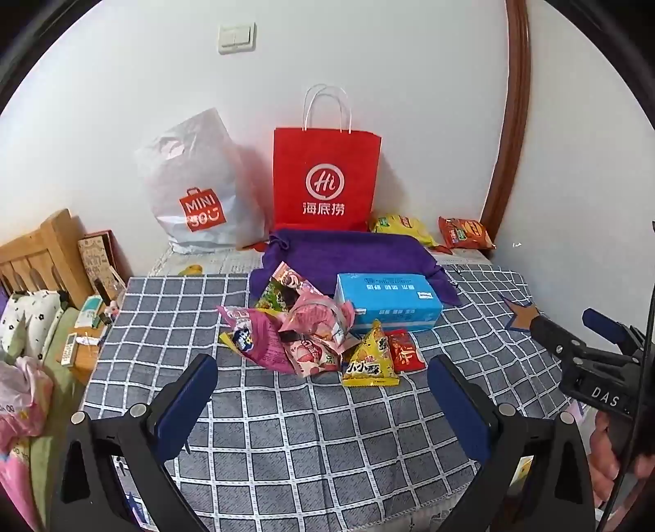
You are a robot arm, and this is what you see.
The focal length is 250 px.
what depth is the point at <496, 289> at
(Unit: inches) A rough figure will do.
The camera is 19 inches from the point at <496, 289>.
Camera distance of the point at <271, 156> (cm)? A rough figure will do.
About 56 centimetres.
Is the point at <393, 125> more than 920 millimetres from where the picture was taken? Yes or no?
No.
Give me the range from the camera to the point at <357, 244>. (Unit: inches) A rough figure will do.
23 inches, roughly.
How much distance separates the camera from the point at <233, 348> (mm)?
About 280 millimetres from the camera.
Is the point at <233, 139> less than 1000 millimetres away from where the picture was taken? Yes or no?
Yes.
